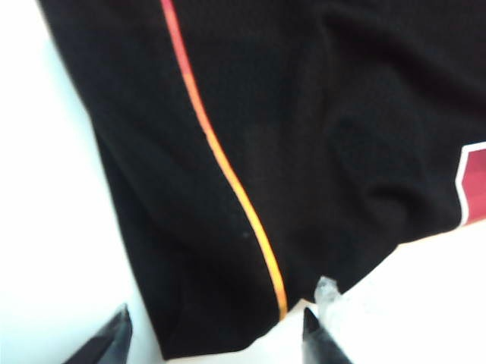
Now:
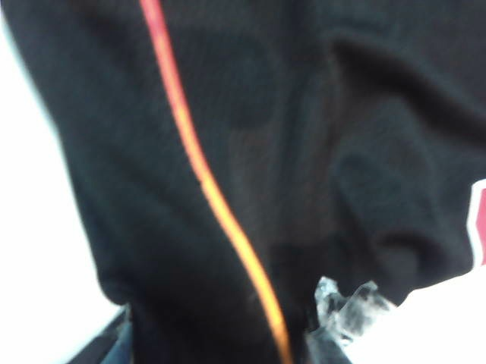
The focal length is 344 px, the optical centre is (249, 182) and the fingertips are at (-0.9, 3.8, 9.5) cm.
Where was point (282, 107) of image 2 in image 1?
[280, 75]
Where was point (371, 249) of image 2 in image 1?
[361, 201]
